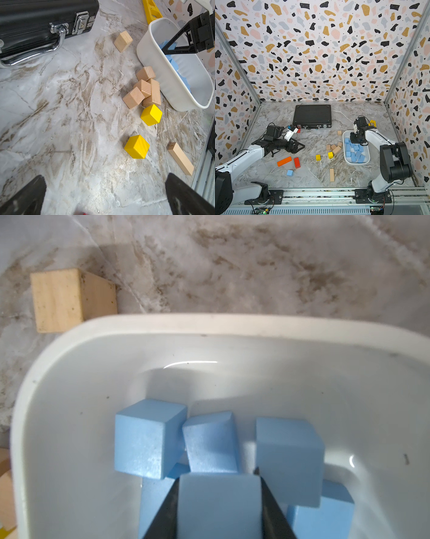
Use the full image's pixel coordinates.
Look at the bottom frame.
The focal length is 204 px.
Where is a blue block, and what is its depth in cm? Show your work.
Location: (220, 512)
Edge pixels: (177, 514), (261, 514)
Span in pixels = 261 − 177 = 84 px
Physical span ≈ 2.9 cm
Distance from the camera = focal length × physical span / span in pixels = 204 × 2.9 / 84 = 7.0 cm
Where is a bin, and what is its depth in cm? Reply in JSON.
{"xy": [216, 323], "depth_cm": 5.8}
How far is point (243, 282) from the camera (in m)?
0.12
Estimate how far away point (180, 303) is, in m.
0.12
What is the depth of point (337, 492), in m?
0.11
